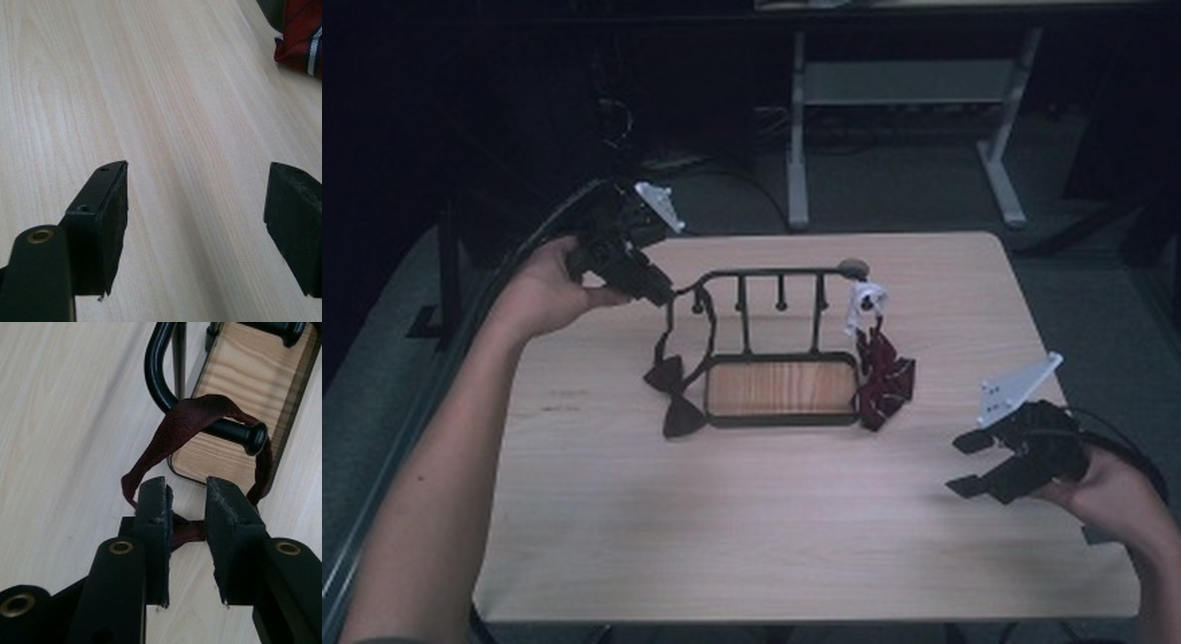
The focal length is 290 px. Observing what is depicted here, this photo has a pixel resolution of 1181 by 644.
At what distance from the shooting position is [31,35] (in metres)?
0.210

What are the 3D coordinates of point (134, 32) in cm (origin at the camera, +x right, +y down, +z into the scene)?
(-1.8, -9.0, 20.4)

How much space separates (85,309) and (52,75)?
0.148 meters

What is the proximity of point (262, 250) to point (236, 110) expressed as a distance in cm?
8.5

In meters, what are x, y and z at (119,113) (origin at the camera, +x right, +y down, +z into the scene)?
(-0.026, -0.031, 0.188)

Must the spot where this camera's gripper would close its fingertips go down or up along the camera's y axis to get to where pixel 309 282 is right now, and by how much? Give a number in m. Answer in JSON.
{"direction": "down", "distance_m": 0.025}

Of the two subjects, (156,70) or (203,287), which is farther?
(156,70)

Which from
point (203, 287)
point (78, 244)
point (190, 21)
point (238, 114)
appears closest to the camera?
point (78, 244)

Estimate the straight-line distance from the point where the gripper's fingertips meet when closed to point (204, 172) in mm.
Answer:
63

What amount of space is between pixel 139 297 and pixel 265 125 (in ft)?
0.404

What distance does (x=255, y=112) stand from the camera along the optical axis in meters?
0.181

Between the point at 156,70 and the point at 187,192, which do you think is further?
the point at 156,70

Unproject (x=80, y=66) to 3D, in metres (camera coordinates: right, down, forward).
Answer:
(-0.055, -0.064, 0.200)

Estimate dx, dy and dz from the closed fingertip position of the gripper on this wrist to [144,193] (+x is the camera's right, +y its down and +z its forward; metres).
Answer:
(-0.022, 0.013, 0.060)

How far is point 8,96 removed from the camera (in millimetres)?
198

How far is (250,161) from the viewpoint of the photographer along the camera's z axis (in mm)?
173

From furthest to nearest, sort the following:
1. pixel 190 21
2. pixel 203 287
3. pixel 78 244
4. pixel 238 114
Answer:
pixel 190 21 > pixel 238 114 > pixel 203 287 > pixel 78 244

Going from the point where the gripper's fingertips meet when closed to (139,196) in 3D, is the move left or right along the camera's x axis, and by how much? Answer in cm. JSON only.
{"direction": "left", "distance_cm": 2.4}

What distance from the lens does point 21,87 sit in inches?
7.82

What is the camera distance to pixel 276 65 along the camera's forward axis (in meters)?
0.189

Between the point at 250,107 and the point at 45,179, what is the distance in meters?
0.135

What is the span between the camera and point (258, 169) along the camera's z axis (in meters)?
0.171

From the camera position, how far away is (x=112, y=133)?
0.185 metres

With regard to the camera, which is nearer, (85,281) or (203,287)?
(85,281)

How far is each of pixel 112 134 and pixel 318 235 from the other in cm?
13.8

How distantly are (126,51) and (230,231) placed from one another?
136mm

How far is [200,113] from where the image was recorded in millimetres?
184
